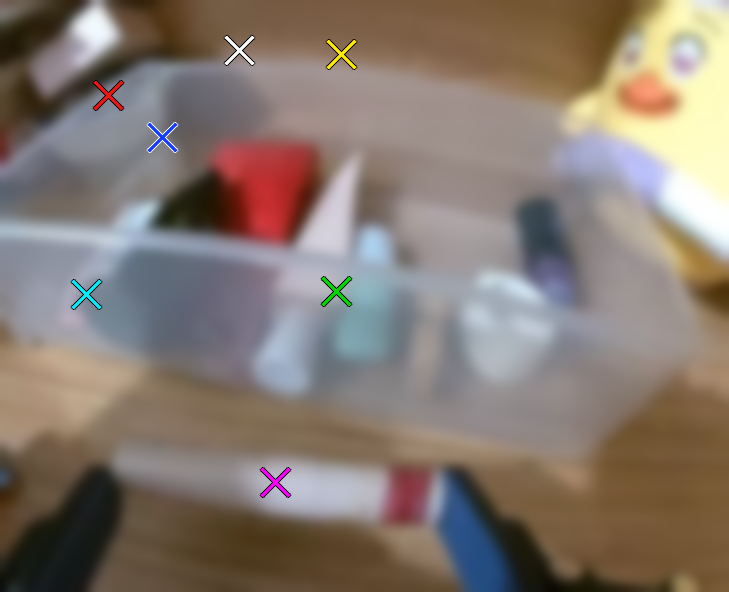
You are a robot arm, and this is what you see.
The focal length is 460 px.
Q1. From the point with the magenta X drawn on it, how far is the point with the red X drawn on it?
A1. 21.4 centimetres

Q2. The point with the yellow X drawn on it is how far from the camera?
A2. 30.4 centimetres

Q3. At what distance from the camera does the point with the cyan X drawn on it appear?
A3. 14.2 centimetres

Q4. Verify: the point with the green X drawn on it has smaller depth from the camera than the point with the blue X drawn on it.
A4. Yes

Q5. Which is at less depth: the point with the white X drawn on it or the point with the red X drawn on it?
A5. The point with the red X drawn on it

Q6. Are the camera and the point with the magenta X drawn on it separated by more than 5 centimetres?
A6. Yes

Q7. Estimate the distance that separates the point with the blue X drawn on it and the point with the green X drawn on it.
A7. 21.1 centimetres

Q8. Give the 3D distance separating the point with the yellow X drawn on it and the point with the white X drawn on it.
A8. 7.4 centimetres

